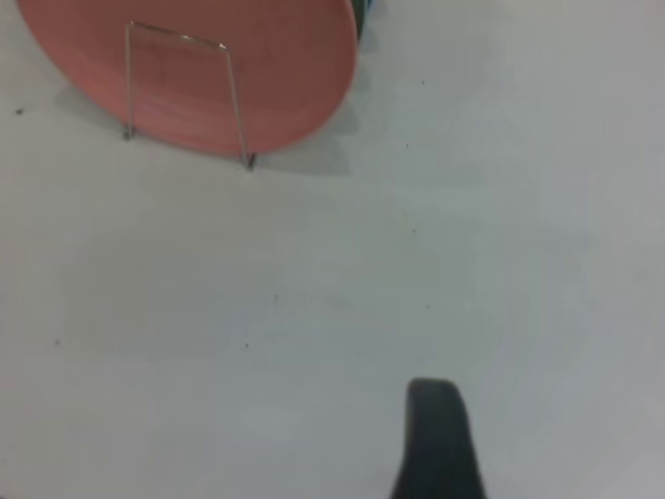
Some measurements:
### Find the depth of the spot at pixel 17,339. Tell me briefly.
Its depth is about 44.4 centimeters.

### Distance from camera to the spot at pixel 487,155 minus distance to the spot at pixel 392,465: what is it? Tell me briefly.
Roughly 11.4 centimeters.

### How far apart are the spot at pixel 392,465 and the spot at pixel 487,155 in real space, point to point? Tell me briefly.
It's about 22.6 centimeters.

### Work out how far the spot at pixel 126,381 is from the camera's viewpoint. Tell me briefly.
About 43.8 centimeters from the camera.

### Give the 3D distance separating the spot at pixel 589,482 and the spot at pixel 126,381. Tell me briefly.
25.7 centimeters

